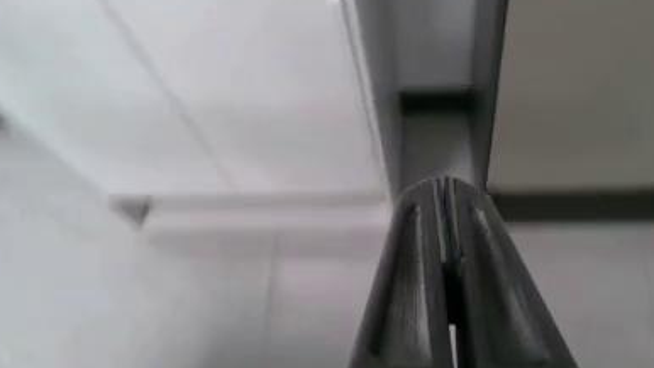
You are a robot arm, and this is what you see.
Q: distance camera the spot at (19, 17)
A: ~84.0 cm
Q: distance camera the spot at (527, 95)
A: ~87.9 cm
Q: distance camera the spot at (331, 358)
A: ~106.8 cm
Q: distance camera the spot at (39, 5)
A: ~81.3 cm
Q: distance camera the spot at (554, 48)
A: ~76.8 cm
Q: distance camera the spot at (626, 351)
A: ~98.6 cm
